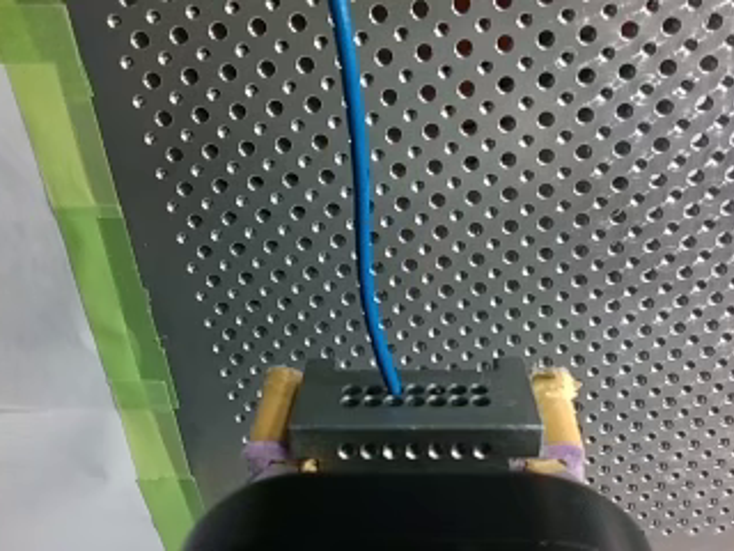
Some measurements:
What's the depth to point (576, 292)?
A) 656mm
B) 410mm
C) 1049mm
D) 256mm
B
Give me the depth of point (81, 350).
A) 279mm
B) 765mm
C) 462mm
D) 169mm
C
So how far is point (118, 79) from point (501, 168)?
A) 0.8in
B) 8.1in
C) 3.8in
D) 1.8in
B
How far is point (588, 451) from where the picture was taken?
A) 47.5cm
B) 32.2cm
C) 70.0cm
A
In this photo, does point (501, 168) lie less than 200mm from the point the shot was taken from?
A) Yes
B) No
B
